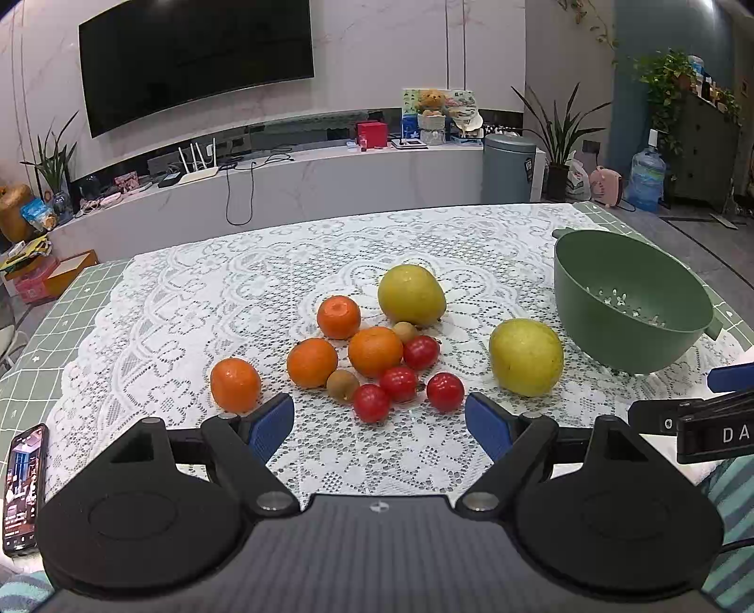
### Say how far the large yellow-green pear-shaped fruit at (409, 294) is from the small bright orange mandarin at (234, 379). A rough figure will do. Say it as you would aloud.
One hundred seventy-six millimetres.

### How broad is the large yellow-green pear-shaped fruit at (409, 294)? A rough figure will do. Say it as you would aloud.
Sixty-seven millimetres.

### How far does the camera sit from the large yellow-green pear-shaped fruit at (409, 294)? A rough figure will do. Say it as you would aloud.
Three hundred thirty-three millimetres.

